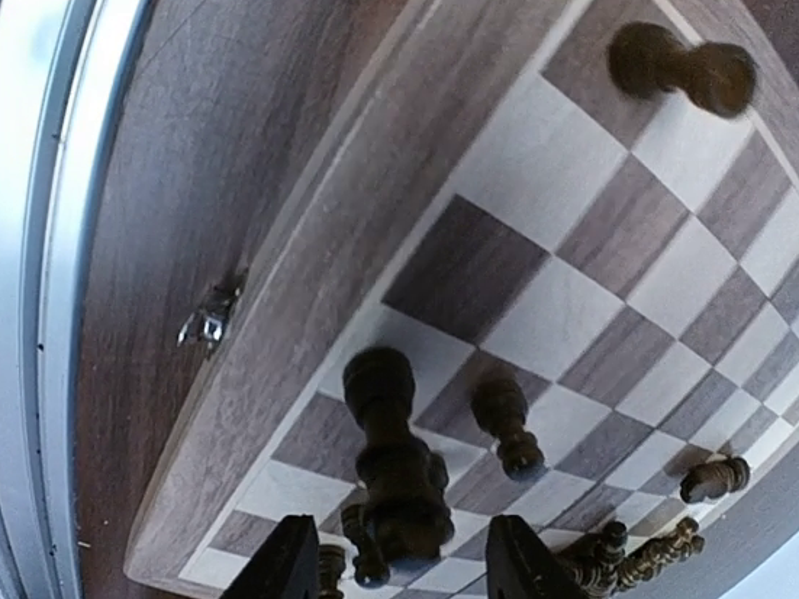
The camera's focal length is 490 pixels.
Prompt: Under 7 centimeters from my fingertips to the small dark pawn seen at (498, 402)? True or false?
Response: true

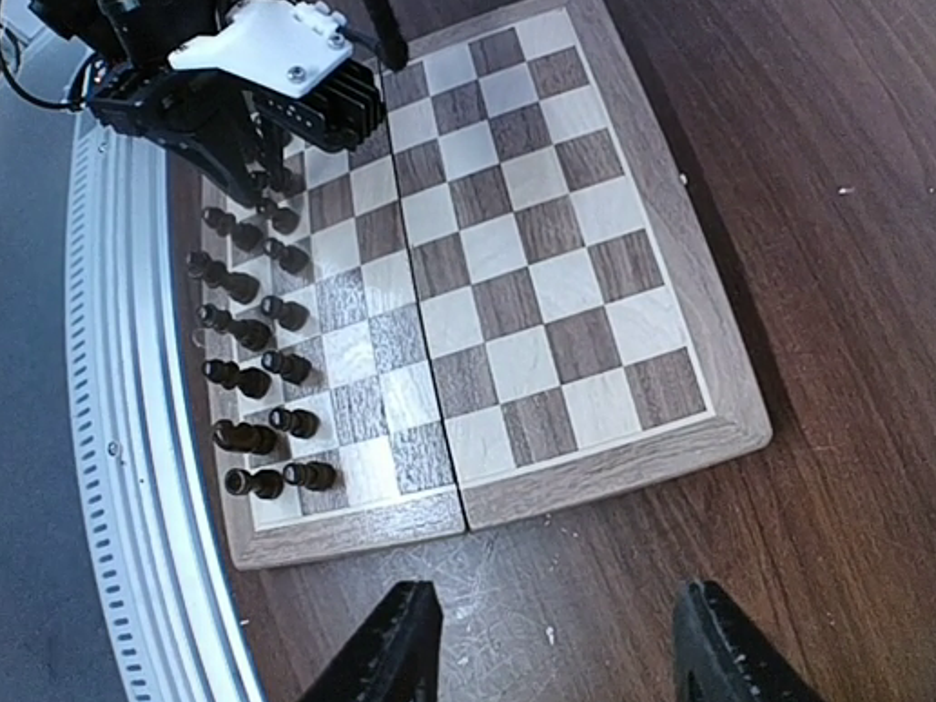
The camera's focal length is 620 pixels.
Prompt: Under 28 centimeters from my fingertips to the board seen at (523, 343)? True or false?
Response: true

